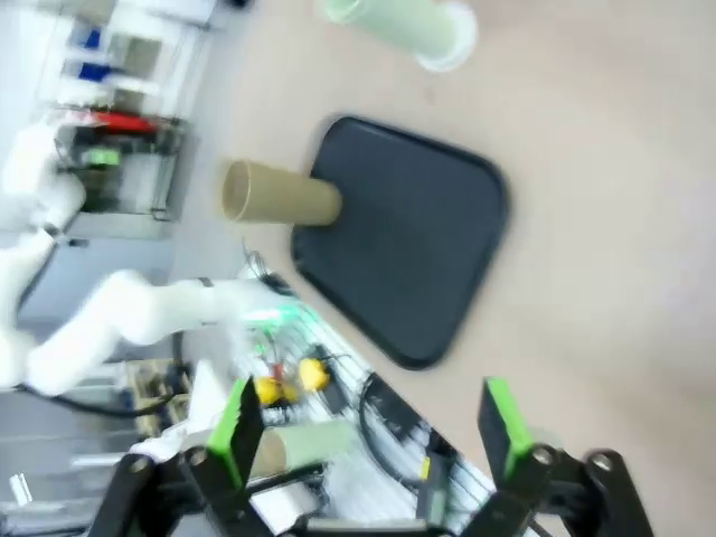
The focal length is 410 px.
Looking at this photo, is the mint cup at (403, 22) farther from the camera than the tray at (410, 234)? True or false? False
